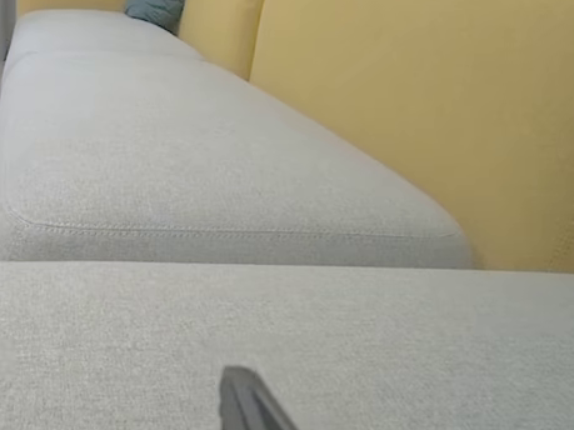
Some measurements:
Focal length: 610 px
Is the surface at (344, 335) farther from the camera than the surface at (570, 170), or is it the other way around? Answer: surface at (570, 170)
Is the surface at (20, 84) farther from the camera than the surface at (4, 246), or is it the other way around? Answer: surface at (20, 84)
Is the surface at (293, 49) farther from the camera than the surface at (34, 423), or is it the other way around? Answer: surface at (293, 49)
If I'm looking through this camera, how far away is the surface at (387, 381)? (in inches) Answer: 13.9
The surface at (4, 246) from the surface at (387, 381), distance? (in inches) Answer: 16.7
Between the surface at (20, 84) and the surface at (293, 49), what's the distance? (in inches) Answer: 23.6
How much is the distance from the surface at (570, 170) to the surface at (344, 335)? (in inches) Answer: 18.0
